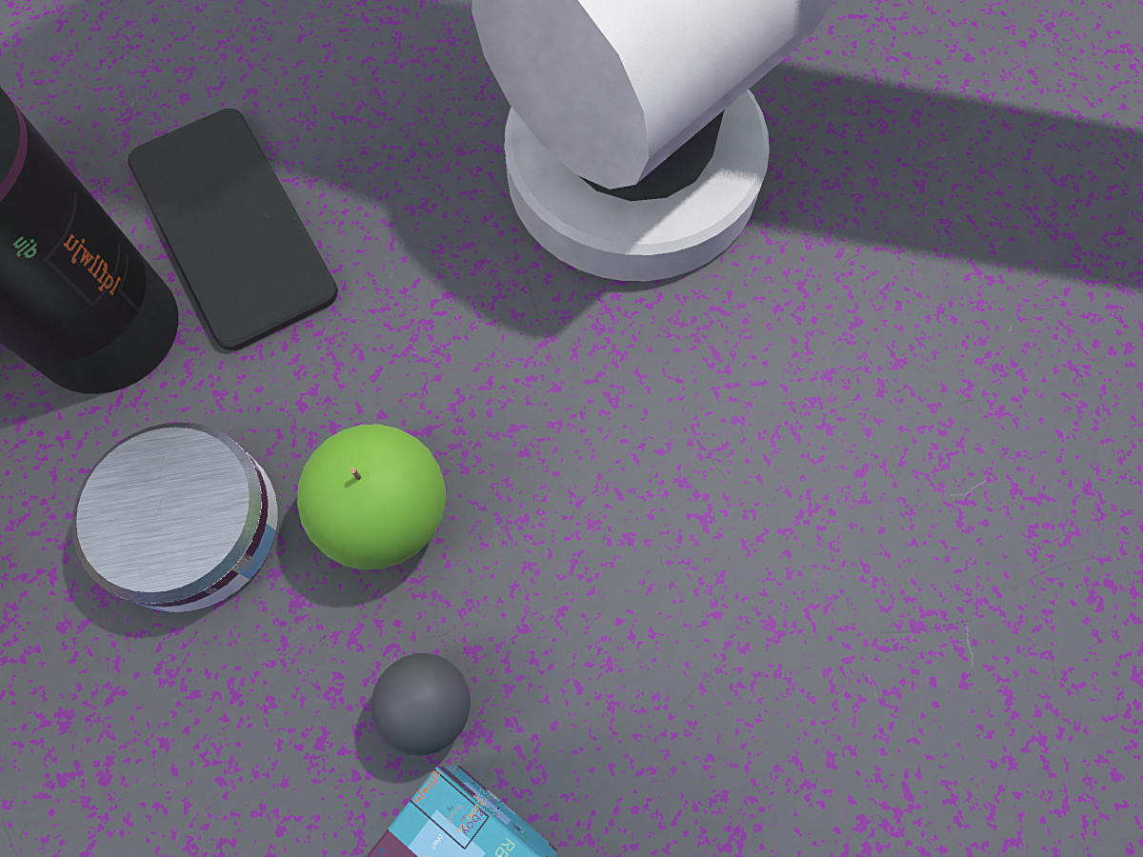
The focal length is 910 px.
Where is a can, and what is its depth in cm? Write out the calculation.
Position in the image: (174, 518)
Opposite edges: (105, 588), (243, 450)
Apparent span = sqrt((243 - 105)^2 + (588 - 450)^2) = 195 px
Real span: about 8.3 cm
Distance from the camera = focal length * real span / apparent span = 910 * 8.3 / 195 = 38.7 cm
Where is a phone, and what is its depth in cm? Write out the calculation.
Position in the image: (231, 229)
Opposite edges: (174, 255), (288, 198)
Apparent span = sqrt((288 - 174)^2 + (255 - 198)^2) = 127 px
Real span: about 6.7 cm
Distance from the camera = focal length * real span / apparent span = 910 * 6.7 / 127 = 48.0 cm
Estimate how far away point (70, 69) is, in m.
0.54
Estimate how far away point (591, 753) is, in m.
0.41
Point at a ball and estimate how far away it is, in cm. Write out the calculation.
Position in the image: (420, 704)
Opposite edges: (420, 653), (420, 754)
Apparent span = 754 - 653 = 101 px
Real span: about 4.1 cm
Distance from the camera = focal length * real span / apparent span = 910 * 4.1 / 101 = 36.9 cm
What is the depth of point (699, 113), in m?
0.38
